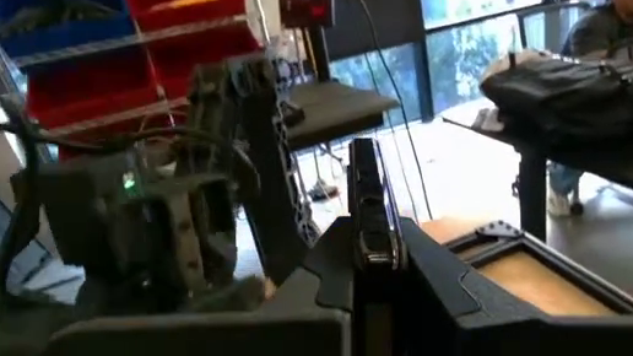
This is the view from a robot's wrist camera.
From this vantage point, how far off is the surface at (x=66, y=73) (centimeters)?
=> about 208.2 cm
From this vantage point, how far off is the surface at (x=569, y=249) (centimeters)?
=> about 179.2 cm
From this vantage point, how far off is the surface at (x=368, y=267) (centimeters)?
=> about 7.5 cm
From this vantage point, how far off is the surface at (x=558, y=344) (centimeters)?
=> about 3.9 cm
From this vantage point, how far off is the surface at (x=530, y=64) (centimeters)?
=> about 127.4 cm
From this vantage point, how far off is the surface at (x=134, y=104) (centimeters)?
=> about 210.1 cm
